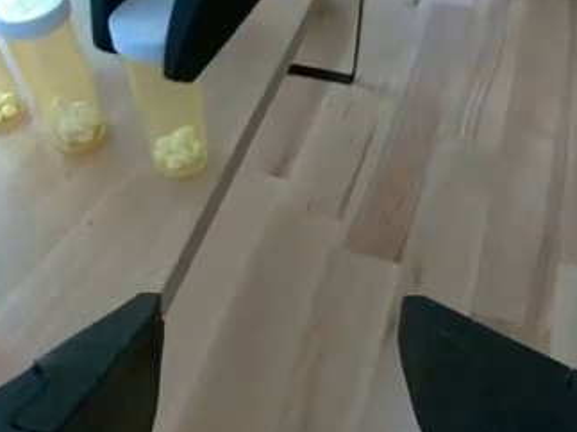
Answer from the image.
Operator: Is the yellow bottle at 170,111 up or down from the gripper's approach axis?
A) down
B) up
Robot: B
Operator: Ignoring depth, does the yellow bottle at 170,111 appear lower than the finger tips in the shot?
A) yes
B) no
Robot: B
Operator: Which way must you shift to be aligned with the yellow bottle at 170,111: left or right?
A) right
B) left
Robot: B
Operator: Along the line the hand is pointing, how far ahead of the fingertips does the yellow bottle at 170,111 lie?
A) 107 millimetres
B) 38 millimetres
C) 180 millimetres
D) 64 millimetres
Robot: A
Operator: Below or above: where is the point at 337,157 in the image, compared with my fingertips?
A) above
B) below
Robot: A
